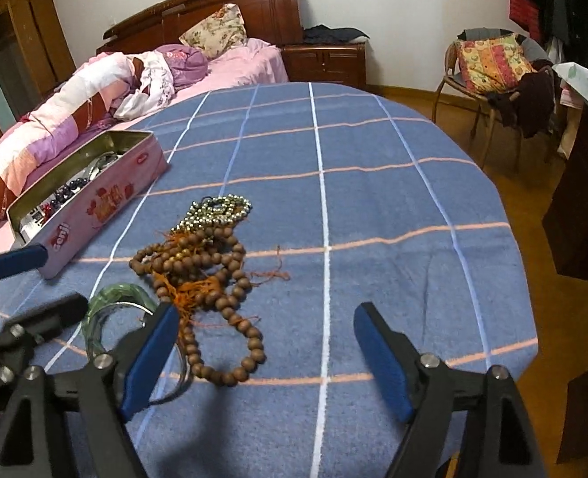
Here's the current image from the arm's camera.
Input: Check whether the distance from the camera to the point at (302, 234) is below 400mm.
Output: yes
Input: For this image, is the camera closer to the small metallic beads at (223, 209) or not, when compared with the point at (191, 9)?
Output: yes
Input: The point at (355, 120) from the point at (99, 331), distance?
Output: 330mm
